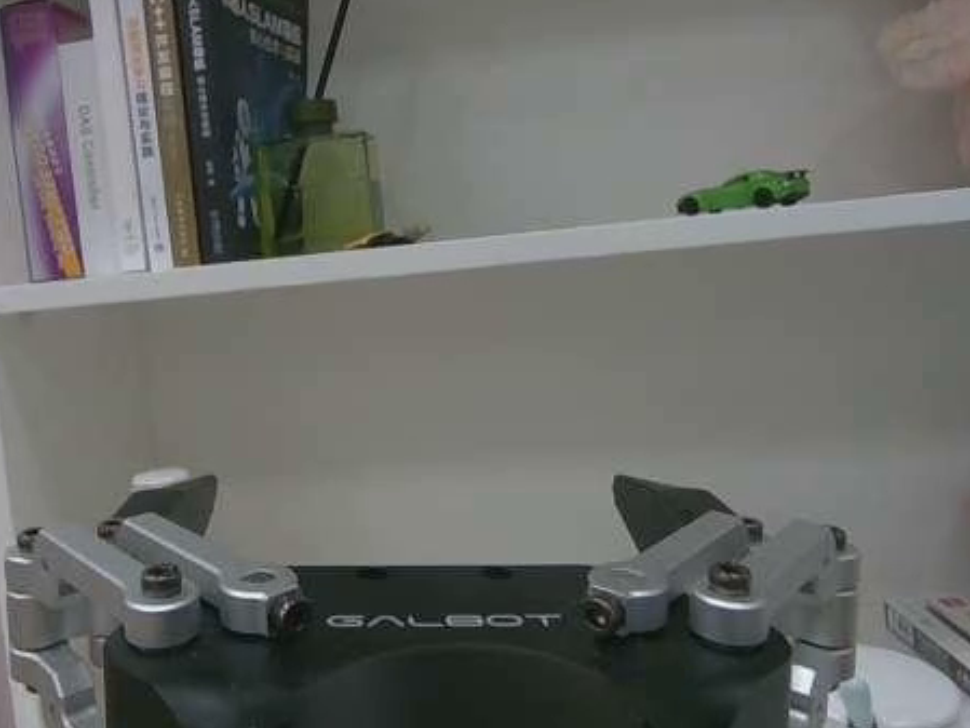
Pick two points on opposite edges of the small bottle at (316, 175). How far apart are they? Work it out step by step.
Actual size ≈ 9.3 cm
Edges: (256, 181), (376, 170)
Apparent size = sqrt((376 - 256)^2 + (181 - 170)^2) = 121 px
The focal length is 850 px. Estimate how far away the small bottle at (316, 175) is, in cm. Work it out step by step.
Depth = focal length * actual size / apparent size = 850 * 9.3 / 121 = 65.3 cm
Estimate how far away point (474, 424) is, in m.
0.762
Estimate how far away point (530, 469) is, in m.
0.757
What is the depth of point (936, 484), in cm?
70.4
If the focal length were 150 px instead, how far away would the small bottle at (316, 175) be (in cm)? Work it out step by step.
Depth = focal length * actual size / apparent size = 150 * 9.3 / 121 = 11.5 cm
